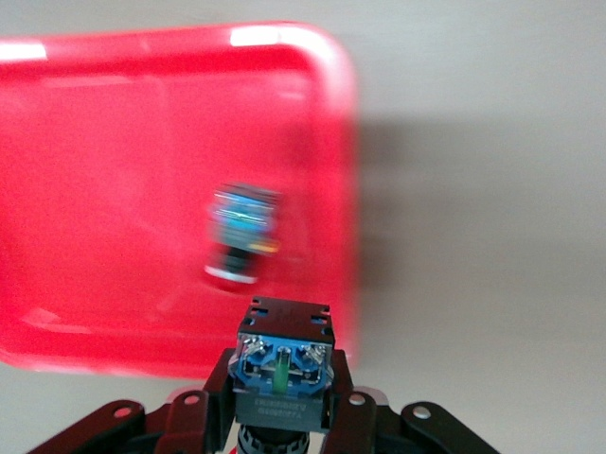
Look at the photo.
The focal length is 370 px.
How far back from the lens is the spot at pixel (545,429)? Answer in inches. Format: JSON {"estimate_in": 12.8}
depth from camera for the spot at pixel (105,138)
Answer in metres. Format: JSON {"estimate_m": 0.265}
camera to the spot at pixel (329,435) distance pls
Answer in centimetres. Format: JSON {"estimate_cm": 9.2}
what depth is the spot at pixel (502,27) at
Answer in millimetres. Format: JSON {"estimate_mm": 213}
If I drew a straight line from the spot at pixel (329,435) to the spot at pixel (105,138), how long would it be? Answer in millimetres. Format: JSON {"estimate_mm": 259}
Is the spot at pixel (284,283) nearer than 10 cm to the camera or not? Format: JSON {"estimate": false}
